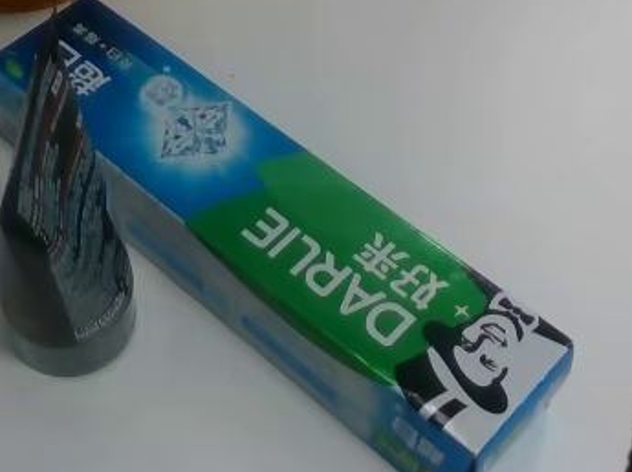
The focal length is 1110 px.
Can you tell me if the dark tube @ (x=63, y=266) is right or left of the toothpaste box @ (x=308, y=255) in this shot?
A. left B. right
A.
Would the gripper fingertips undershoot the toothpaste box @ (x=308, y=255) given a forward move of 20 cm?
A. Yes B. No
A.
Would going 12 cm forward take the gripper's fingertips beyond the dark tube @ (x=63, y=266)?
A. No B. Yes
A.
